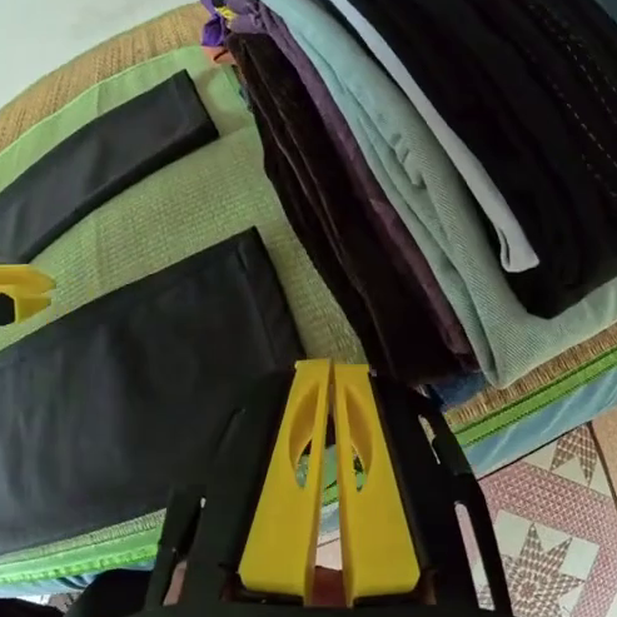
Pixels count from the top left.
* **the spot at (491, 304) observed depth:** 13.9 cm
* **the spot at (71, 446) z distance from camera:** 24.6 cm
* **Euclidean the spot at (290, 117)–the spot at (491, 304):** 20.1 cm
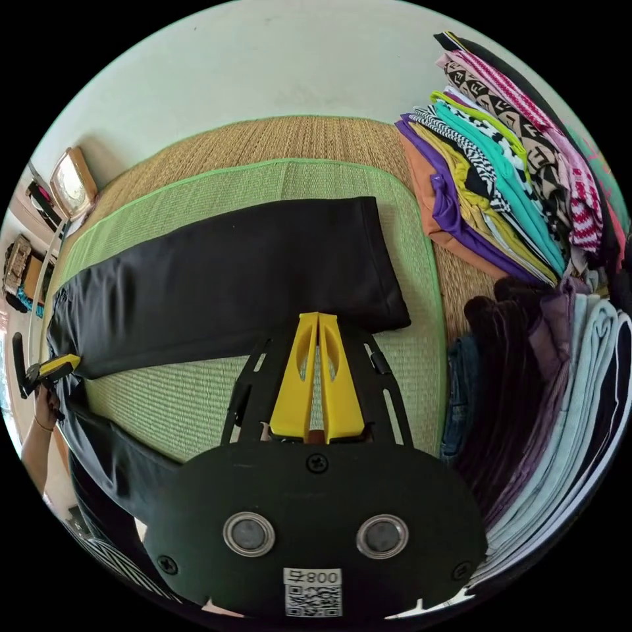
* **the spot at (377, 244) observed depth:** 20.6 cm
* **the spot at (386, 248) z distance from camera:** 20.7 cm
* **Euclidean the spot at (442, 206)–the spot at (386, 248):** 8.9 cm
